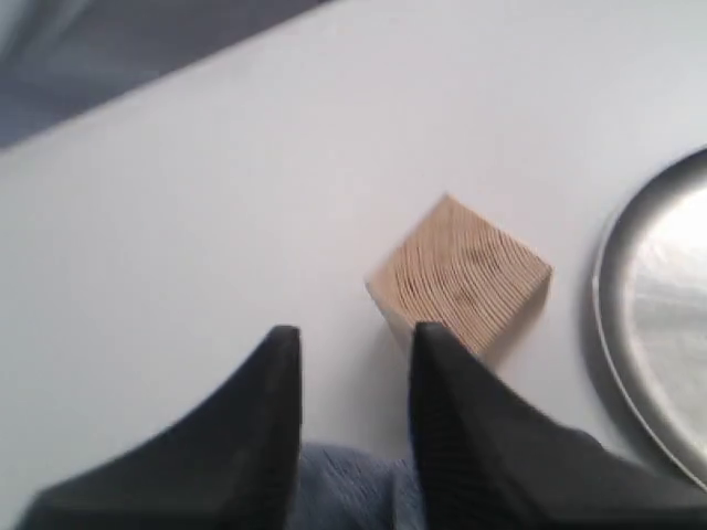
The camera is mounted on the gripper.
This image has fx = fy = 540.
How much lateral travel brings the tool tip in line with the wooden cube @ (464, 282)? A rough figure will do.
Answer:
6 cm right
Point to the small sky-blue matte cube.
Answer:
I can't tell, because I don't see any small sky-blue matte cube.
